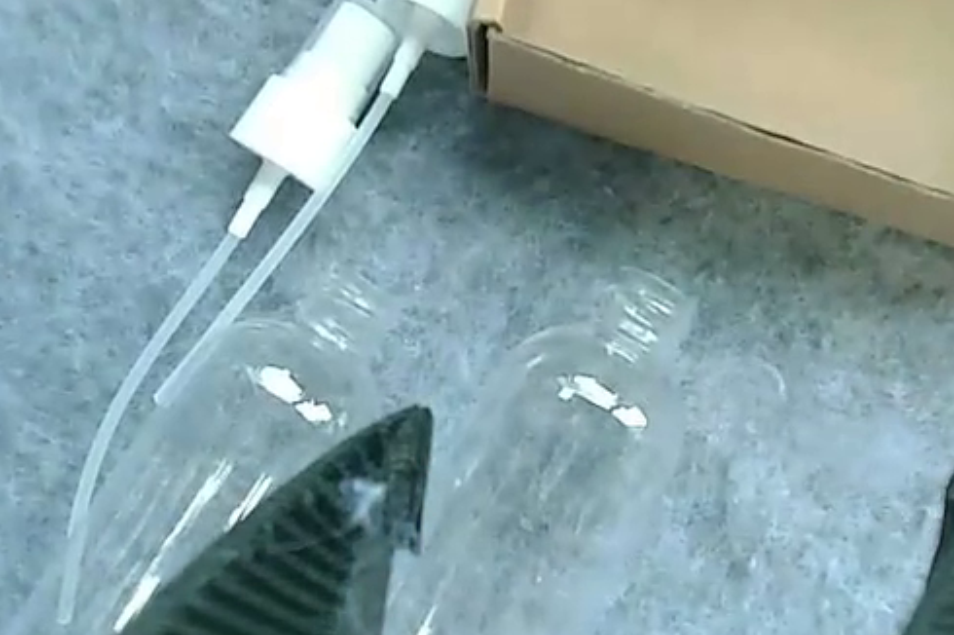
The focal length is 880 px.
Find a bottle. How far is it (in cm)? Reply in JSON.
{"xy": [526, 558], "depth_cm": 19.5}
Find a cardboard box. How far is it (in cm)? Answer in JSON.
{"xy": [880, 41], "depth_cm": 20.7}
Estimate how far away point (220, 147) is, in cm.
20.2
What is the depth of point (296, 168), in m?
0.18
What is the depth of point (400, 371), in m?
0.20
